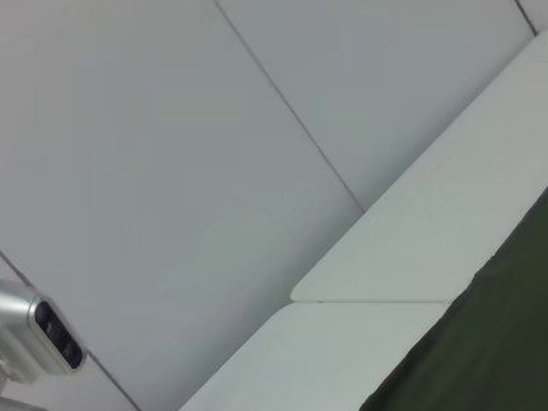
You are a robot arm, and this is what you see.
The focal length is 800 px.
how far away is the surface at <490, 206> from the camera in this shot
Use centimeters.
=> The surface at <490, 206> lies at roughly 81.1 cm from the camera.
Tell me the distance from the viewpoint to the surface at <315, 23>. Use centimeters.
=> The estimated depth of the surface at <315, 23> from the camera is 103.8 cm.
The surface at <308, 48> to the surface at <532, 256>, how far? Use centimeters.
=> The distance separating the surface at <308, 48> and the surface at <532, 256> is roughly 47.0 cm.
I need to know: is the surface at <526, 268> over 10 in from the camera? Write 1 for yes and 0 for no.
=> 1
